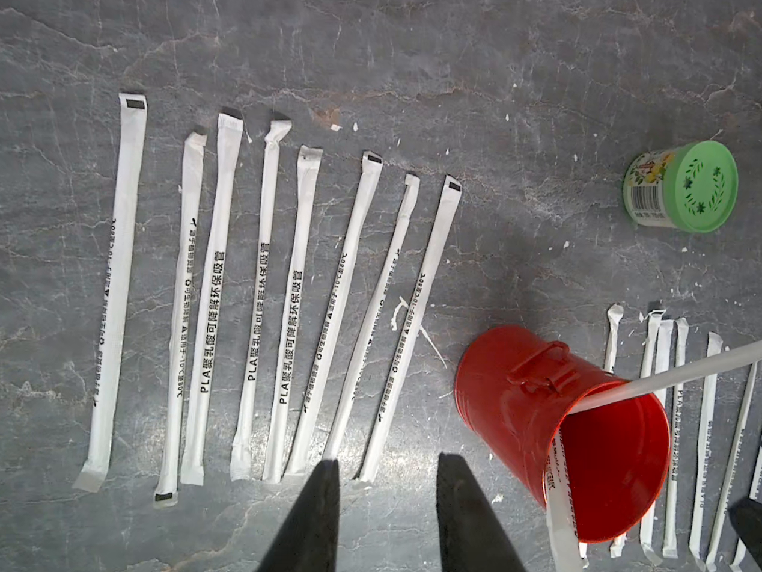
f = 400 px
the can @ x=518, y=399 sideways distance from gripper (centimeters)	8 to the right
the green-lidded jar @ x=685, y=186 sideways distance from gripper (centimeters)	23 to the right
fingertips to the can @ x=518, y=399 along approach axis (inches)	5
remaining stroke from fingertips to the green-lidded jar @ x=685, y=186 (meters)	0.24
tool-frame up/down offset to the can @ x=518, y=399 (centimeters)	10 down
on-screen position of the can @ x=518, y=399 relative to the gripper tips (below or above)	above
